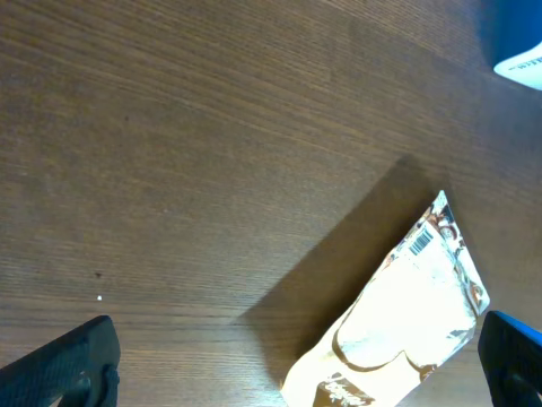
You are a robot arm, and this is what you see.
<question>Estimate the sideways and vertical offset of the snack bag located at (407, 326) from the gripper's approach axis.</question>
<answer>9.3 centimetres to the right / 16.6 centimetres down.</answer>
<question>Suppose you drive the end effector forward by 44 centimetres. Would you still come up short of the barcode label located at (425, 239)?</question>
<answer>No.</answer>
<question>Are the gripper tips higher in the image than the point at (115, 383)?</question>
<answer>Yes.</answer>
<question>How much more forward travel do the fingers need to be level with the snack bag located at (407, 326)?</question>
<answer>~17.1 centimetres.</answer>
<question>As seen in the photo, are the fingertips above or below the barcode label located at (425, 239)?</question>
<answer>Below.</answer>
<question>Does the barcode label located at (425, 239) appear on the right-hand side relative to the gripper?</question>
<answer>Yes.</answer>
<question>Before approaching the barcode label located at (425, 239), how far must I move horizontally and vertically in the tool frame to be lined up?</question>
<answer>10.8 centimetres to the right / 9.6 centimetres down.</answer>
